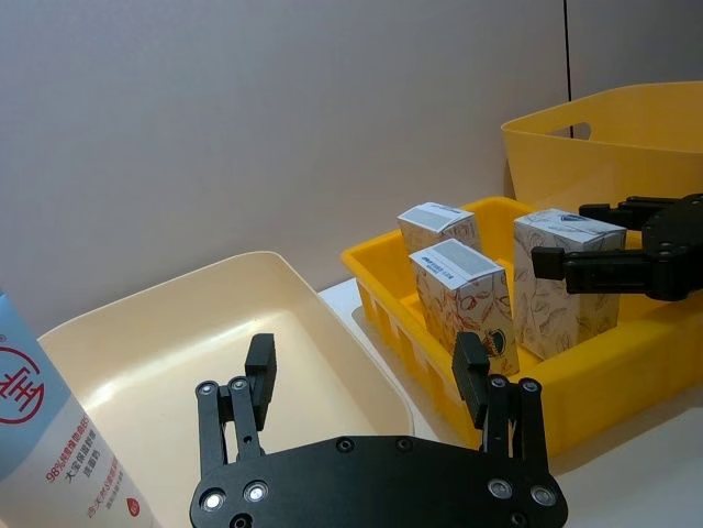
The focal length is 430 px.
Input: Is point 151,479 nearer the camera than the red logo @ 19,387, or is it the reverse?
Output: the red logo @ 19,387
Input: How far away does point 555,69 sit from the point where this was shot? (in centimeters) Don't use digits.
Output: fifty-four centimetres
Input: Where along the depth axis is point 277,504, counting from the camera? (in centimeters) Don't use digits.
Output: eleven centimetres
